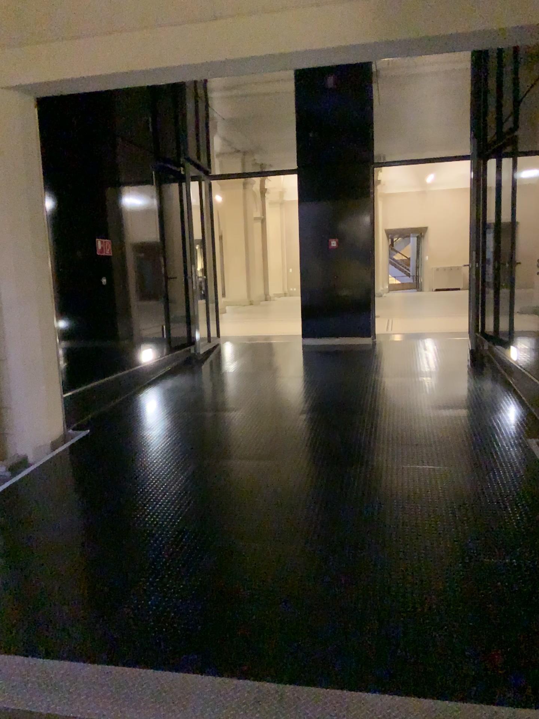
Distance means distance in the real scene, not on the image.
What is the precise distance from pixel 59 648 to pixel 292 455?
2.21m

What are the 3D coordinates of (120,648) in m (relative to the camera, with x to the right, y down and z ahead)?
(-0.59, 1.18, 2.37)

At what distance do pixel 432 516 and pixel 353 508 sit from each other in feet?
1.46

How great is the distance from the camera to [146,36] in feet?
14.1

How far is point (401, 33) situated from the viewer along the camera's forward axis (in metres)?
3.95

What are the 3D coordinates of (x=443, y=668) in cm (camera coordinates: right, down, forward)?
(63, 115, 216)

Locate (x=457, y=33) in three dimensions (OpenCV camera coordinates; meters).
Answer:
(1.23, -2.07, 3.90)

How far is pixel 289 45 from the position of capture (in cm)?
412

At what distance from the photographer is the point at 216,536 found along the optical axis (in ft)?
10.6

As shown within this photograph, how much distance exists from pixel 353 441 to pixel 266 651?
236cm

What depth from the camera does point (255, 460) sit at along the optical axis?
4238mm

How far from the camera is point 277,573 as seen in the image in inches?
112

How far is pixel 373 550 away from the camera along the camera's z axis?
299 centimetres

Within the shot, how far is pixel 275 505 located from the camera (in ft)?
11.8

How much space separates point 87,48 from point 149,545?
3.46 m

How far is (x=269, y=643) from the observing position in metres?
2.34

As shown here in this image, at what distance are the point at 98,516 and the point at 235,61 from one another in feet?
10.5
